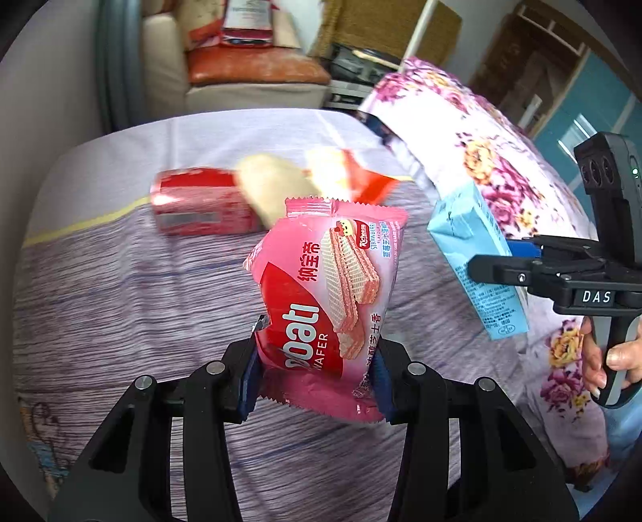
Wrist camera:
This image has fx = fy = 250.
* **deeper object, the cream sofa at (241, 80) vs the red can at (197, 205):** The cream sofa.
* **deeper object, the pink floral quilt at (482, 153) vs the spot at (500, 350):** The pink floral quilt at (482, 153).
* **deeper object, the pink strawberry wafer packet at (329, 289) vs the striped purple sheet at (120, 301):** The striped purple sheet.
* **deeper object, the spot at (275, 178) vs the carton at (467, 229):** The spot at (275, 178).
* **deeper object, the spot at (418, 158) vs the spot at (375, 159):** The spot at (418, 158).
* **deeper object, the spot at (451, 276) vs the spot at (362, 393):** The spot at (451, 276).
